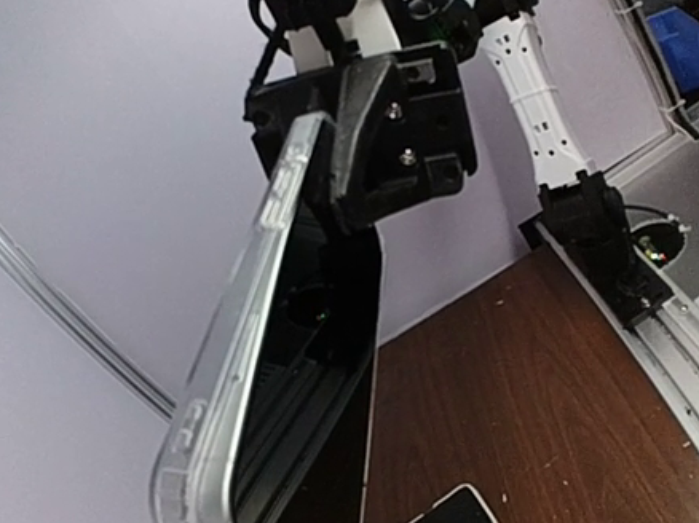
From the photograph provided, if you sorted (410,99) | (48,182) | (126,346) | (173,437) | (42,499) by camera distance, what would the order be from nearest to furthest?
(173,437) < (410,99) < (42,499) < (48,182) < (126,346)

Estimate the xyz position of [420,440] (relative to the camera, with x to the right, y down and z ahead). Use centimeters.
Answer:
(8.6, 21.5, 61.9)

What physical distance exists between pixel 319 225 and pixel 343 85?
0.222 feet

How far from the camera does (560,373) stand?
1.826 feet

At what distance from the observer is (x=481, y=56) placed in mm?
696

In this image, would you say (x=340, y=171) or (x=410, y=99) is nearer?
(x=340, y=171)

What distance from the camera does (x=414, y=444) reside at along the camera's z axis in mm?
623

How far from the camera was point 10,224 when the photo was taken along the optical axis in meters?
0.808

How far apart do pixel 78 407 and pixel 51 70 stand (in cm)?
54.1

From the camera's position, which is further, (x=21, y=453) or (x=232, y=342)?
(x=21, y=453)

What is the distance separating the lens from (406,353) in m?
0.783

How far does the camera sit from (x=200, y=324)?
891 millimetres

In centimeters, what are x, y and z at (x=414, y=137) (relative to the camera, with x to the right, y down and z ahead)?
(2.8, -5.4, 22.8)

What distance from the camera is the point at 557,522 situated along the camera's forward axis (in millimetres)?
421

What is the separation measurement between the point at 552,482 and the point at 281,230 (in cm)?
44.0

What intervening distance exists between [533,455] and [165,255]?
62.4 centimetres

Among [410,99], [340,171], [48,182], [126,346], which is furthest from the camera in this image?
[126,346]

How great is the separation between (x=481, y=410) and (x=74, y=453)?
0.609 metres

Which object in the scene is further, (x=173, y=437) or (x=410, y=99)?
(x=410, y=99)

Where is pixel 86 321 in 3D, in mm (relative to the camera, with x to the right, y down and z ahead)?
(-475, 105, 891)

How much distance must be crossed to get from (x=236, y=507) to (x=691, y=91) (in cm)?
99.5

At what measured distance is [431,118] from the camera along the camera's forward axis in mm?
228

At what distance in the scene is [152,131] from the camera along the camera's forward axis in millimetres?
742
